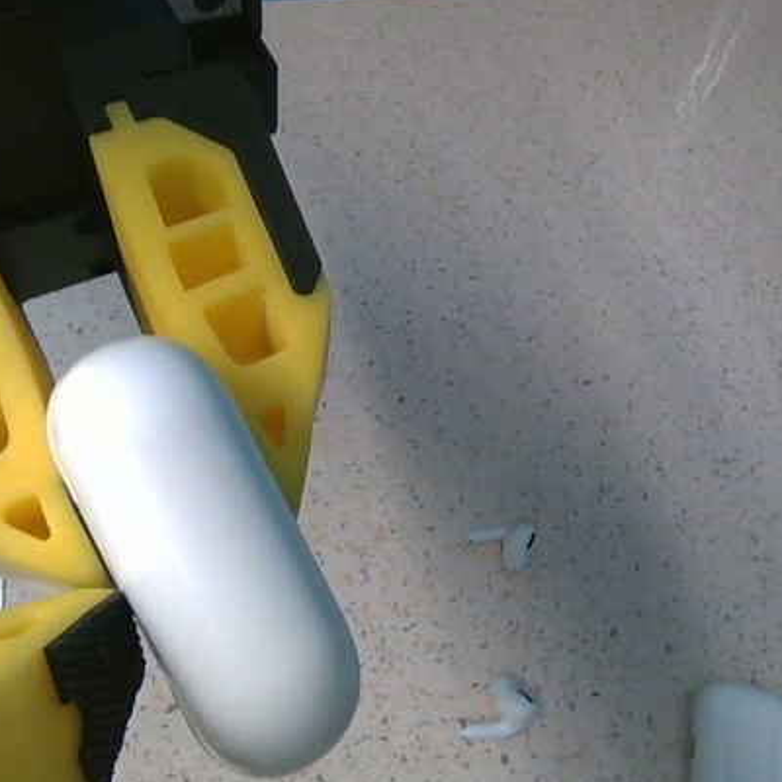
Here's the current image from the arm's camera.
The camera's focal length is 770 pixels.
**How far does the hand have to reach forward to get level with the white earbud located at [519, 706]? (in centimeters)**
~15.0 centimeters.

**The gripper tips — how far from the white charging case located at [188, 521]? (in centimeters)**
~3.8 centimeters.

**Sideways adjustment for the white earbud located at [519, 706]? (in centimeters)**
Right 1.8 centimeters.

